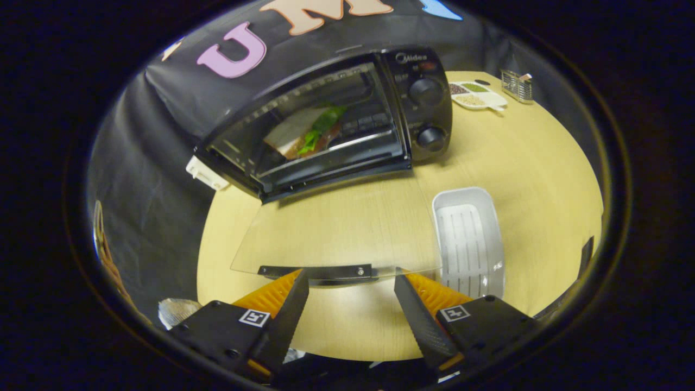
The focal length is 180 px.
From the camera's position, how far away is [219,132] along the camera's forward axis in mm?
157

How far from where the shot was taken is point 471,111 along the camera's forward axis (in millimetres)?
271

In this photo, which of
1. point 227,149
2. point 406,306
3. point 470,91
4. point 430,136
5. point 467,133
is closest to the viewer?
point 406,306

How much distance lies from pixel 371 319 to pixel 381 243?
11.0 cm

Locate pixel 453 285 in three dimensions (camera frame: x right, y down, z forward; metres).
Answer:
(0.110, 0.103, 0.149)

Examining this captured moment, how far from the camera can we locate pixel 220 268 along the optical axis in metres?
0.299

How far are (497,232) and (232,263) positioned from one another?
439mm

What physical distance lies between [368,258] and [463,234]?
120 mm

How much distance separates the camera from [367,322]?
6.30 inches

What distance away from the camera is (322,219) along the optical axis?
263 millimetres

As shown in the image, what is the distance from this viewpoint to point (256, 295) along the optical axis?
0.089 m

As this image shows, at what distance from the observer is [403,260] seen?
0.619 feet

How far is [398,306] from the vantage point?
16.1 cm

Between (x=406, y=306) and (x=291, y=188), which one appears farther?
(x=291, y=188)

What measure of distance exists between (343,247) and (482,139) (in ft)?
1.002

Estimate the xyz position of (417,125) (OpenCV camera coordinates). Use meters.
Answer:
(0.073, -0.098, 0.171)

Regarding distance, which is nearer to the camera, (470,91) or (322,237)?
(322,237)
